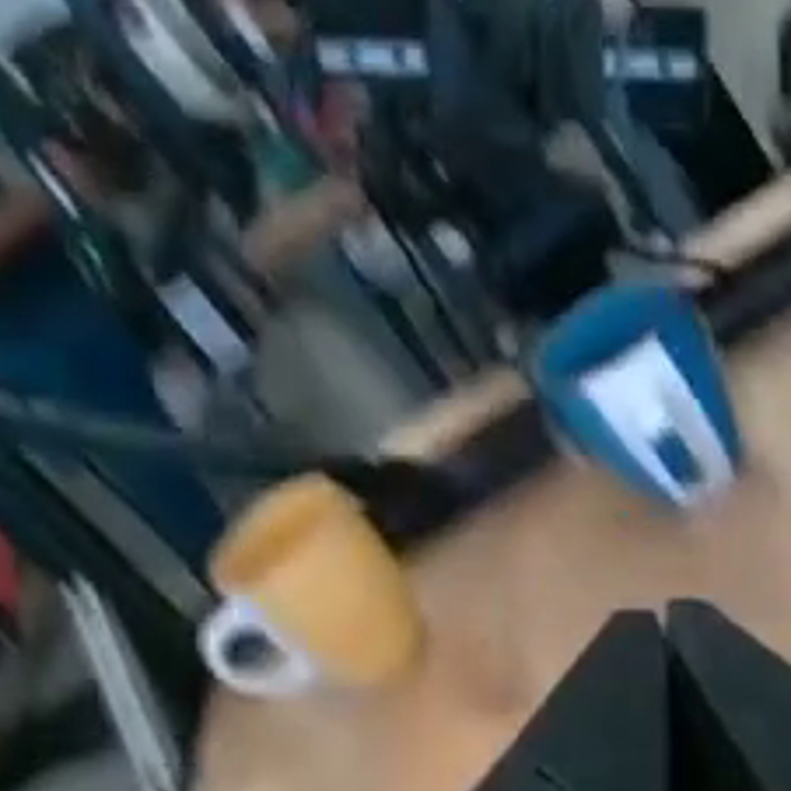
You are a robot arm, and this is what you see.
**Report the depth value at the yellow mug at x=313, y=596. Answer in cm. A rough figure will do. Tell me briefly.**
I'd say 61 centimetres.

